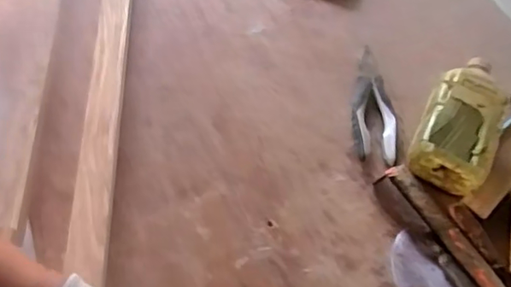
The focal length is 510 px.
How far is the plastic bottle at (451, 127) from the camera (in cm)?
71.2
